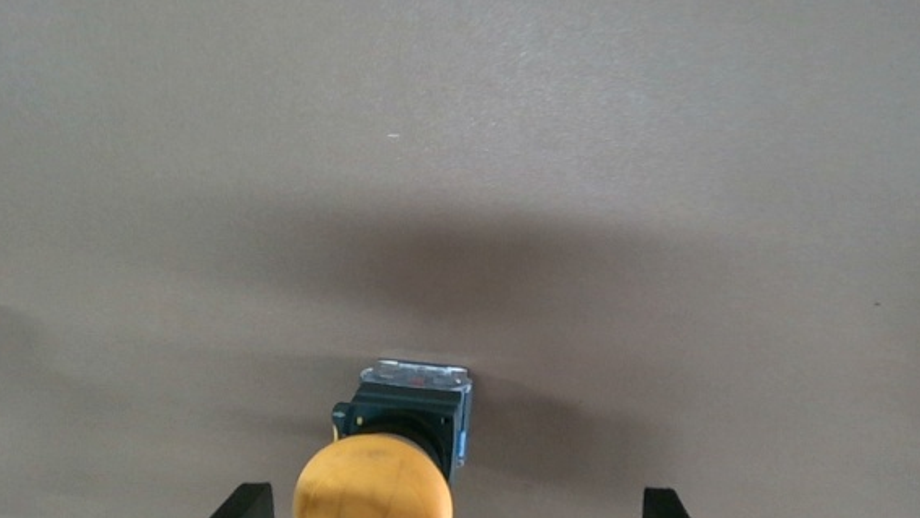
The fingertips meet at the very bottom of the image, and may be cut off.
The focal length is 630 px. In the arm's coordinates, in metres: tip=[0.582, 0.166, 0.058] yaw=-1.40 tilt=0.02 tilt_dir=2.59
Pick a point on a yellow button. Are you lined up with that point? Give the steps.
Yellow button: pixel (374, 512)
Spot straight below the gripper: (464, 504)
Gap right in the image ≈ -0.020 m
Gap up in the image ≈ 0.007 m
Image right, in the arm's axes = (cos(yaw), sin(yaw)) = (cos(-1.40), sin(-1.40)) = (0.170, -0.985)
Image up, in the arm's axes = (-sin(yaw), cos(yaw)) = (0.985, 0.170)
Move = gap right · image right + gap up · image up = -0.020 · (0.170, -0.985) + 0.007 · (0.985, 0.170) = (0.003, 0.021) m
Target = tip + move = (0.582, 0.166) + (0.003, 0.021) = (0.585, 0.187) m
Distance to move = √(0.003² + 0.021²) = 0.021 m
Lined up (within 0.02 m)? 0.021 ≥ 0.02, so no
